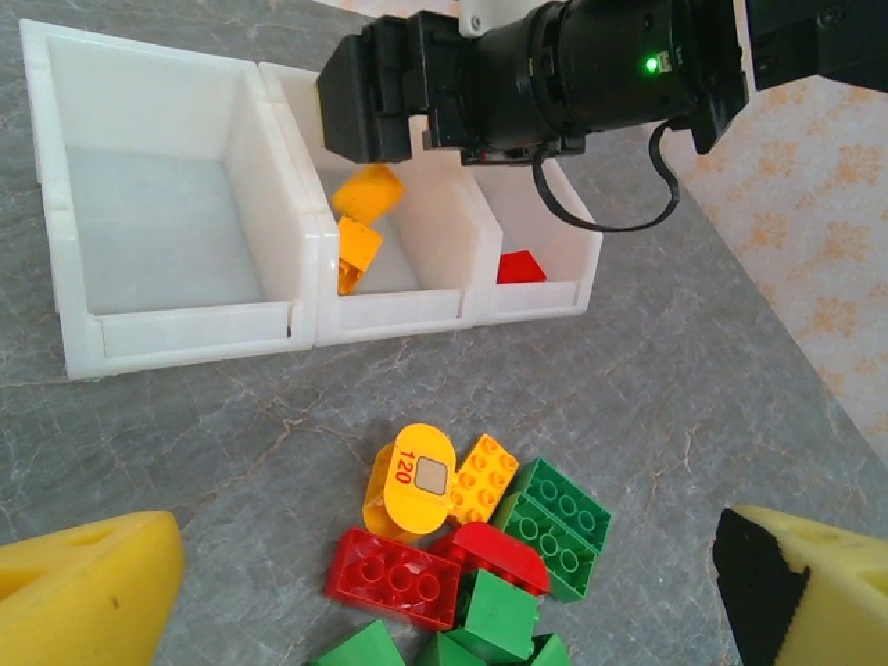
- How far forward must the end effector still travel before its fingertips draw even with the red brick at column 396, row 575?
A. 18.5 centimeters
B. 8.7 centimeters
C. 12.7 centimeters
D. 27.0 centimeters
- C
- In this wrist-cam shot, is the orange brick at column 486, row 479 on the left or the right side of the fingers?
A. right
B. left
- A
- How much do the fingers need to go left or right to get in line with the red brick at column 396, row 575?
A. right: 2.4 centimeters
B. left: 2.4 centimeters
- B
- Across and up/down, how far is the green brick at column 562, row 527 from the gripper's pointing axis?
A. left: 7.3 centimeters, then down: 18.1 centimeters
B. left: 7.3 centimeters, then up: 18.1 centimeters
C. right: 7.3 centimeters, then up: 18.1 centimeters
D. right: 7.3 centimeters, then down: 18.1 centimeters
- D
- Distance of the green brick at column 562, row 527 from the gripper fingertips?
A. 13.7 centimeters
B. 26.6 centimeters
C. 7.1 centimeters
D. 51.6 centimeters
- B
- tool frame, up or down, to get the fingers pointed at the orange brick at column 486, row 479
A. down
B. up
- A
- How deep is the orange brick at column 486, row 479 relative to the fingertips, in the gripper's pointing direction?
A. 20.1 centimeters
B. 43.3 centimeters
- A
